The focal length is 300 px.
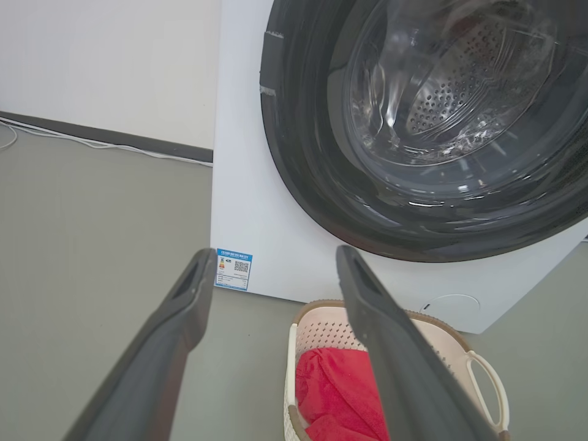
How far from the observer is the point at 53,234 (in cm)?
63.6

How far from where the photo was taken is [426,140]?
462 millimetres

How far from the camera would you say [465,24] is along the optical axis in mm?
386

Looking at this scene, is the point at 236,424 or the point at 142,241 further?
the point at 142,241

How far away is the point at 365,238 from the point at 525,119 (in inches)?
11.13

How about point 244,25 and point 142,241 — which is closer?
point 244,25

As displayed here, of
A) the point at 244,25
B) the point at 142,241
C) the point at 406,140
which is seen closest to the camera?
the point at 244,25

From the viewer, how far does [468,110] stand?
44.8 centimetres

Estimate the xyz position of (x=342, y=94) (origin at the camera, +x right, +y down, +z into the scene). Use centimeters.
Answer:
(6.1, -15.9, 39.1)

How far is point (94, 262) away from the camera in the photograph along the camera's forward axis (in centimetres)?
60.6

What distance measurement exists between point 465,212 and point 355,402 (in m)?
0.34

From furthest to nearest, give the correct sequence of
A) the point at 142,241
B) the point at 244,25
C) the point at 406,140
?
1. the point at 142,241
2. the point at 406,140
3. the point at 244,25

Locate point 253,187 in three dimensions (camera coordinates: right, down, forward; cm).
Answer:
(-6.2, -5.0, 45.5)

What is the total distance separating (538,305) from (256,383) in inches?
32.26

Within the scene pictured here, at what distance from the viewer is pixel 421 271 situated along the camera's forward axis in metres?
0.58

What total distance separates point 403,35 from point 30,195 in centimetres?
86.8

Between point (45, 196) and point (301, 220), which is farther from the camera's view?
point (45, 196)

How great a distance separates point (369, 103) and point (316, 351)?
0.40 m

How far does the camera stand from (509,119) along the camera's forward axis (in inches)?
17.57

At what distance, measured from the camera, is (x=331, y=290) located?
1.931 feet

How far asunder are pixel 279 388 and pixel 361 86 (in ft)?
1.59

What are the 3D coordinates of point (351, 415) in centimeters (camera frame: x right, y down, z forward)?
(8.6, 29.2, 43.9)

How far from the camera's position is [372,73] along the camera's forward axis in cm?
38.9
